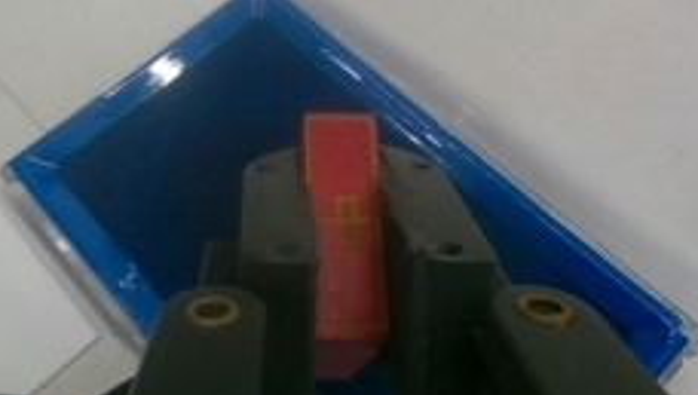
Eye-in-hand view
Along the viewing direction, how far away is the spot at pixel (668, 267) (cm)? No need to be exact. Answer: Approx. 17 cm.
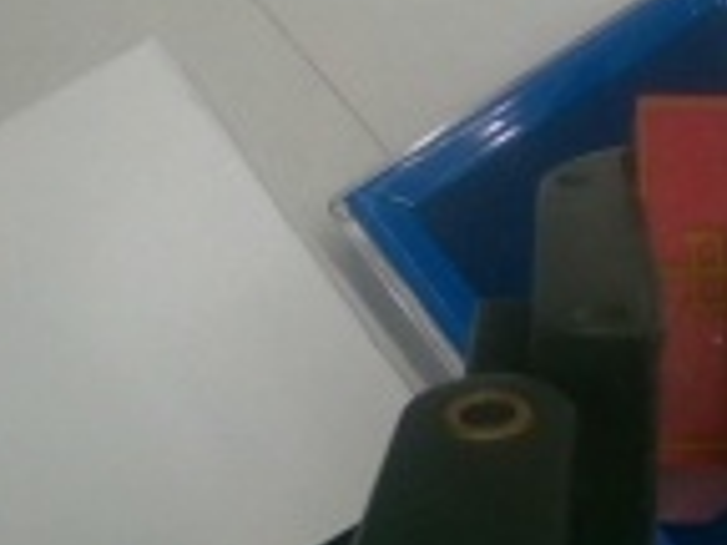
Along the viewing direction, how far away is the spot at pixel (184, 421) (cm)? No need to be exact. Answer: Approx. 19 cm.
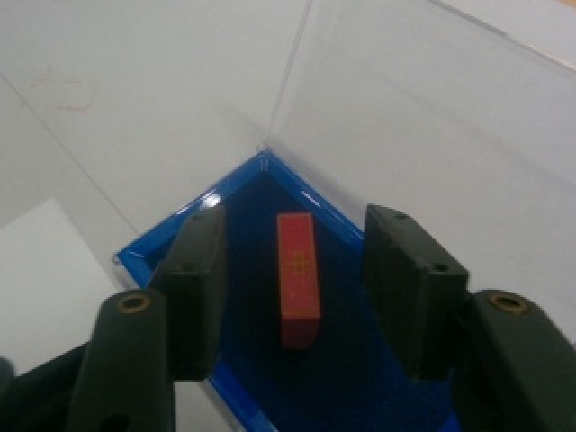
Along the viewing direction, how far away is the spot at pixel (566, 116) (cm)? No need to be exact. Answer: Approx. 22 cm.
